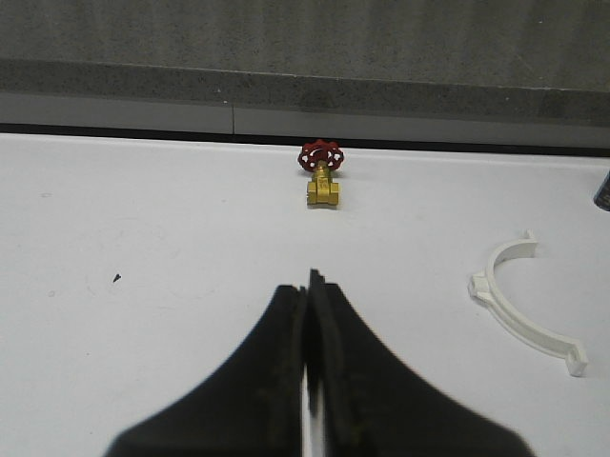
Operator: Find the depth of the spot at (91, 417).
(A) 108 millimeters
(B) 155 millimeters
(C) 320 millimeters
(D) 223 millimeters
Robot: C
Operator: The spot at (151, 358) or the spot at (342, 98): which one is farther away from the camera?
(A) the spot at (151, 358)
(B) the spot at (342, 98)
Robot: B
Operator: Judging from the image, how far is the spot at (342, 98) from the spot at (44, 247)?
(A) 166 millimeters
(B) 37 millimeters
(C) 78 millimeters
(D) 351 millimeters
Robot: D
Operator: Camera-to-spot at (483, 377) range?
(A) 360 millimeters
(B) 241 millimeters
Robot: A
Operator: Estimate the distance from the camera to the spot at (535, 355).
(A) 1633 millimeters
(B) 378 millimeters
(C) 786 millimeters
(D) 3395 millimeters
Robot: B
